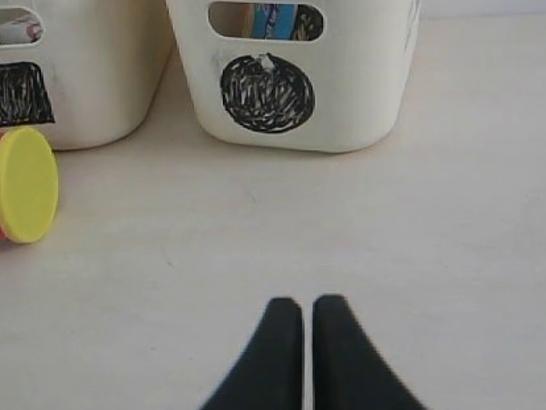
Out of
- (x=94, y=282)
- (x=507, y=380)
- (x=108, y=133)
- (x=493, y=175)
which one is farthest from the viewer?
(x=108, y=133)

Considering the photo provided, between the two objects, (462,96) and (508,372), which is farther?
(462,96)

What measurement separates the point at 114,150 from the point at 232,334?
21.1 cm

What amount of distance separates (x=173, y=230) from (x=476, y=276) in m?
0.188

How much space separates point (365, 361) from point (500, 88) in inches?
18.84

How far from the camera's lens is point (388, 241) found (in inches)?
15.43

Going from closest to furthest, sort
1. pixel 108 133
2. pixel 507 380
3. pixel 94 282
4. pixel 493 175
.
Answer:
pixel 507 380, pixel 94 282, pixel 493 175, pixel 108 133

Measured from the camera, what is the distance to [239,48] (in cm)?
42.4

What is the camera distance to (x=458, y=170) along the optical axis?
17.32 inches

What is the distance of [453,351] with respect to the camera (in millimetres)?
326

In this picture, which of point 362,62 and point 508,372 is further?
point 362,62

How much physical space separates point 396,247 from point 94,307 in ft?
0.578

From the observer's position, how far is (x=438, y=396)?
30.7cm

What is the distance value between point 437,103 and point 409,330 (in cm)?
23.5

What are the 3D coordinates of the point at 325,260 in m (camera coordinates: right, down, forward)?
(0.031, 0.033, 0.384)

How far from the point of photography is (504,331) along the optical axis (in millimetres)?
332

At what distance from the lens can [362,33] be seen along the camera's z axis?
0.399 m

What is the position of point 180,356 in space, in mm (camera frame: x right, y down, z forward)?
(-47, 77, 341)

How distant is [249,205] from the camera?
0.432 metres

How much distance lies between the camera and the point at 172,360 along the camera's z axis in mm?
340

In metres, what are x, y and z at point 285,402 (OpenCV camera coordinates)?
(0.002, 0.024, 0.082)

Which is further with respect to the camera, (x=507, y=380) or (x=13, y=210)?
(x=13, y=210)

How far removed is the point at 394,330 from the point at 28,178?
23.7 cm
